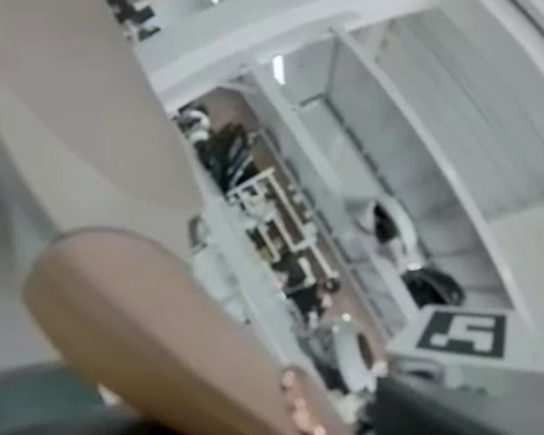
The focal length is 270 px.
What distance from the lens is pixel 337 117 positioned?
1.571 metres

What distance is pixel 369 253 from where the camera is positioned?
0.835 metres

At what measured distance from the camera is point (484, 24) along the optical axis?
1.008 m

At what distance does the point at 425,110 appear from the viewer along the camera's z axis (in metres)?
2.128

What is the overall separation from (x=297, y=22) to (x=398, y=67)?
1.584m

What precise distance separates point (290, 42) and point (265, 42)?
0.367 ft

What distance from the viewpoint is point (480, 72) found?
1.405 metres

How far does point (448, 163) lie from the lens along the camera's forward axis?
0.883 m

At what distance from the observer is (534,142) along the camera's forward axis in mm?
1256

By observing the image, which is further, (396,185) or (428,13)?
(428,13)

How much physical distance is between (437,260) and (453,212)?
1.438 ft

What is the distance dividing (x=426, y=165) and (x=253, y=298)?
860 mm

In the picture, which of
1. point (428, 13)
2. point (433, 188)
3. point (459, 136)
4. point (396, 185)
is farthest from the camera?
point (459, 136)

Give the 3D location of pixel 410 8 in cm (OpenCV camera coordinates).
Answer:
(71.5, -117.8, 118.2)

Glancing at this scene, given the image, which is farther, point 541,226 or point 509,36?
point 541,226

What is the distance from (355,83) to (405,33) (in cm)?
128.1

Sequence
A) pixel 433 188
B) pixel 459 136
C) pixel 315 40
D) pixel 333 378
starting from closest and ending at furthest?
pixel 333 378 → pixel 433 188 → pixel 315 40 → pixel 459 136

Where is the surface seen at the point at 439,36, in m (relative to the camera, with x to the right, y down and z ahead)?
(1.153, -1.349, 1.556)

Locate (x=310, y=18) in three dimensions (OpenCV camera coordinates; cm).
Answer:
(14.5, -86.9, 104.2)

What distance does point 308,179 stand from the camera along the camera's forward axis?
1.343 meters

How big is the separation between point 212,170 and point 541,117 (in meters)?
1.757

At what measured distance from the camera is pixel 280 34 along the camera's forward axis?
106.5 cm

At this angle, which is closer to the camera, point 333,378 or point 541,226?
point 333,378
